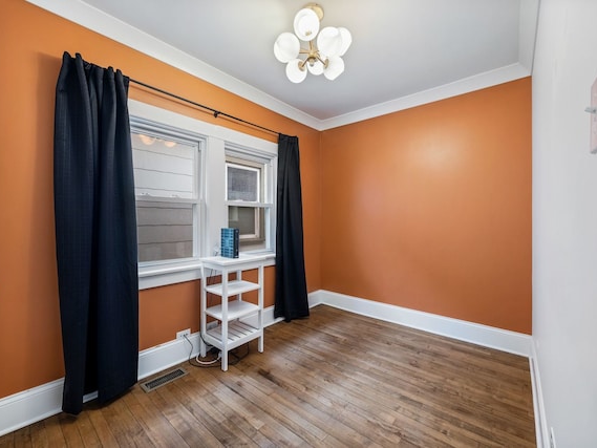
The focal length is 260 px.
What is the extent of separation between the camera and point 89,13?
185cm

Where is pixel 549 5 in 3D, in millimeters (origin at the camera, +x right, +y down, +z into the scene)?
(1240, -1077, 1256)

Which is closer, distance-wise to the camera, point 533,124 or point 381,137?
point 533,124

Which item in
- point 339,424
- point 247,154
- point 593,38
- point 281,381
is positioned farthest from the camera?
point 247,154

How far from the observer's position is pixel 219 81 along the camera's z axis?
2609mm

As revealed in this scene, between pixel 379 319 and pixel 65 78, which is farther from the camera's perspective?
pixel 379 319

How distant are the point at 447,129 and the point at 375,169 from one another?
0.90 metres

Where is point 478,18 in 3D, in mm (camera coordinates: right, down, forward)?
(1277, -1452, 1814)

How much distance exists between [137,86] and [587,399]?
291 cm

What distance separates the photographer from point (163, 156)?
7.84ft

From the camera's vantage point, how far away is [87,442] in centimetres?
152

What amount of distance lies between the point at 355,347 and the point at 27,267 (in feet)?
8.43

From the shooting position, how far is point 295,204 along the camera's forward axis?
335 centimetres

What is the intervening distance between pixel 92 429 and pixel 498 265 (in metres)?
3.37

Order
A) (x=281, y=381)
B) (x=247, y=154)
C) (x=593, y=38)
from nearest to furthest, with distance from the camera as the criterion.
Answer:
(x=593, y=38) → (x=281, y=381) → (x=247, y=154)

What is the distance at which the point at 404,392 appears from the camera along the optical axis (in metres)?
1.91

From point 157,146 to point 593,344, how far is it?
2792 millimetres

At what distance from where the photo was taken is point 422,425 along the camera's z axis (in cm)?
161

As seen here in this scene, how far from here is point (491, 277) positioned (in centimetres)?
252

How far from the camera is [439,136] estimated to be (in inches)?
111

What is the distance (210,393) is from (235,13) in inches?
106

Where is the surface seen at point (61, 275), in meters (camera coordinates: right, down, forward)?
(-1.45, 0.32, 1.67)

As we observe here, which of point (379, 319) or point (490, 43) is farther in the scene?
point (379, 319)
